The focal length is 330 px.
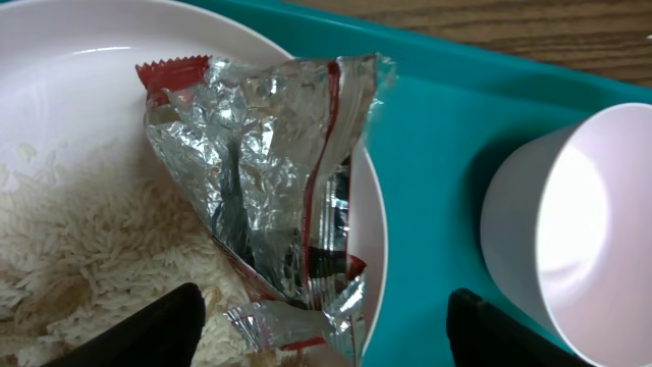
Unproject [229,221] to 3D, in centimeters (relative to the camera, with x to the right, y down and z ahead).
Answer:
(-3.0, 1.1, 10.1)

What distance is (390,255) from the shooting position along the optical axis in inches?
6.55

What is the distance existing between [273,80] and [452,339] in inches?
3.87

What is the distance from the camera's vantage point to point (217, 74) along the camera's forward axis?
11.9cm

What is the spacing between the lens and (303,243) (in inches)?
3.73

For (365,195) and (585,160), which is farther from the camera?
(585,160)

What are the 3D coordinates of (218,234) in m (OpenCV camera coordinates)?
(-0.032, 0.015, 0.098)

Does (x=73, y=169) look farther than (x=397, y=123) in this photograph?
No

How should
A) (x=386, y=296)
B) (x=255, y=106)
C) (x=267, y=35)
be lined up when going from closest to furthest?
(x=255, y=106) → (x=267, y=35) → (x=386, y=296)

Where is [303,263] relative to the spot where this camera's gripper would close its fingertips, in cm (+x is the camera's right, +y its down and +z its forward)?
(-0.6, -1.1, 0.1)

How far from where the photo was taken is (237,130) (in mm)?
109

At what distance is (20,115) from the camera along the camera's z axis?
11.8cm

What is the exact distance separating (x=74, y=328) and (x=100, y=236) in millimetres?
32

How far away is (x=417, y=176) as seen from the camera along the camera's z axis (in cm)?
17.0

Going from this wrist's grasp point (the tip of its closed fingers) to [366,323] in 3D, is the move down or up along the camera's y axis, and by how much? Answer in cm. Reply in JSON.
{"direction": "down", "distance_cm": 2.5}

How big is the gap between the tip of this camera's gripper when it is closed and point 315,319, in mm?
11

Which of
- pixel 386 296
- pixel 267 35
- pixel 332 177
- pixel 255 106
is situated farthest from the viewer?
pixel 386 296

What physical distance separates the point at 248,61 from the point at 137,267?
88 millimetres

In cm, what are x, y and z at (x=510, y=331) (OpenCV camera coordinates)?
(3.8, 3.0, 6.7)

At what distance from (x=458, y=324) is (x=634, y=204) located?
6.80 inches

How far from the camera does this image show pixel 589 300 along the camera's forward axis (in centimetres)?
18.4

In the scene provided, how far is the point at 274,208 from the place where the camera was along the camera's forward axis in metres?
0.100

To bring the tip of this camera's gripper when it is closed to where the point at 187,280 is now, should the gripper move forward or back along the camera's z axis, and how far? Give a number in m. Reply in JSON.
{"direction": "forward", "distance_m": 0.033}

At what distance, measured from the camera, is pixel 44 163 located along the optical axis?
0.120 m

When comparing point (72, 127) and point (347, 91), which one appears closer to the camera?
point (347, 91)

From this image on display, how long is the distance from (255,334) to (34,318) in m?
0.074
